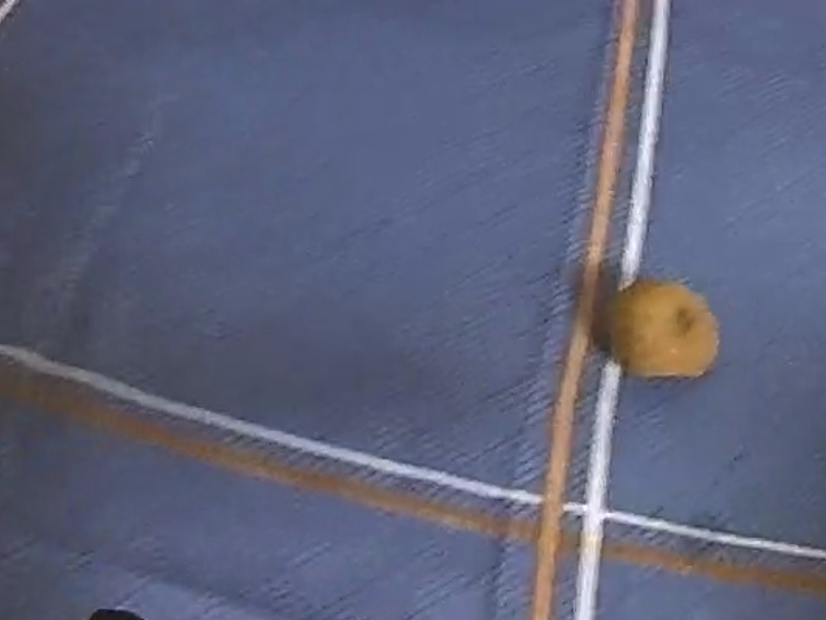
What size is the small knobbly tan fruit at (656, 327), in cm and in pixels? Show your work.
Physical size ≈ 2.5 cm
Edges: (609, 327), (716, 327)
Apparent size = 716 - 609 = 107 px
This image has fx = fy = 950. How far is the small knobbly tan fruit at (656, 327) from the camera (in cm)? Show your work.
Depth = focal length × physical size / apparent size = 950 × 2.5 / 107 = 22.2 cm
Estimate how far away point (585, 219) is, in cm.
24.8
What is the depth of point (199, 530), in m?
0.20
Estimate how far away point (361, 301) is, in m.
0.23
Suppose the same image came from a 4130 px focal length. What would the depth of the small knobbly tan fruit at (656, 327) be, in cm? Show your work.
Depth = focal length × physical size / apparent size = 4130 × 2.5 / 107 = 96.5 cm
